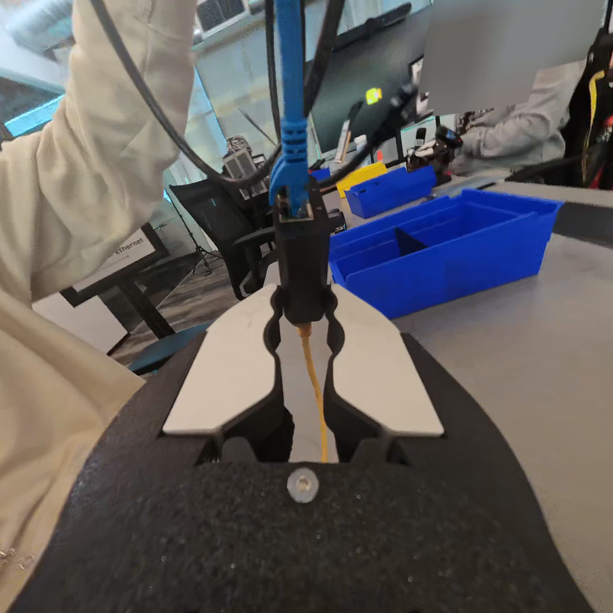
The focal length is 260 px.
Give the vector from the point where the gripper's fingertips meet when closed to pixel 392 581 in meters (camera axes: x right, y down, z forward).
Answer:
(0.014, 0.051, -0.105)

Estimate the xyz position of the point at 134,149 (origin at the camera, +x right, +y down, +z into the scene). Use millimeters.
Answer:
(-192, -176, 288)

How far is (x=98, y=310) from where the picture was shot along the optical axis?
8.088 feet

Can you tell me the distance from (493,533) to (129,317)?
140.60 inches

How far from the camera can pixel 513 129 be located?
96.4cm

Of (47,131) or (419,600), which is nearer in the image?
(419,600)

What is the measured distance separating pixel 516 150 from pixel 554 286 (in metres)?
1.01

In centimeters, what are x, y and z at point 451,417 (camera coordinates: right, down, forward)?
(3.7, 2.8, 6.6)

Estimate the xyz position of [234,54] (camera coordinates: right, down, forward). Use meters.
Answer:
(-1.135, -3.958, 4.038)

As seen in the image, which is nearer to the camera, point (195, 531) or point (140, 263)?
point (195, 531)

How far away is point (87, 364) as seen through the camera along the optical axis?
329 mm

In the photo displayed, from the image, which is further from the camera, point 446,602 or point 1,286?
point 1,286

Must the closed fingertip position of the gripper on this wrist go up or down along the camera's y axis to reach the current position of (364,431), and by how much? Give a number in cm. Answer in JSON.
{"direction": "down", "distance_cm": 4.2}

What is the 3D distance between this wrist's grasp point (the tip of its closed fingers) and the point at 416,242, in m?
0.36

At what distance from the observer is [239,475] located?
0.165 feet

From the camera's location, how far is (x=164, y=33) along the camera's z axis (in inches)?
8.88

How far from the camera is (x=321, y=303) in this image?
0.399 ft

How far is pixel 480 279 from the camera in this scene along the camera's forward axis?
1.226 feet

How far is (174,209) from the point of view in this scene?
4365mm

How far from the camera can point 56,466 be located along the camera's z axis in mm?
260

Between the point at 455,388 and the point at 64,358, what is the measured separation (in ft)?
1.36

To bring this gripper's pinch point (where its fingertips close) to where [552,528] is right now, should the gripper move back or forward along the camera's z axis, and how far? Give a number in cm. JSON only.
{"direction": "forward", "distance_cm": 2.4}

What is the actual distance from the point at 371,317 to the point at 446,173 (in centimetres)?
119.1

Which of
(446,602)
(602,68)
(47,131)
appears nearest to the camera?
(446,602)

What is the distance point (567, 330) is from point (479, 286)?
0.12 m

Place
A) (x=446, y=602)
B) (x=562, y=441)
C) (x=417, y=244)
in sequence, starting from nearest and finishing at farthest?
(x=446, y=602) < (x=562, y=441) < (x=417, y=244)

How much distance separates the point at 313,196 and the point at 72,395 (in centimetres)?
36.7
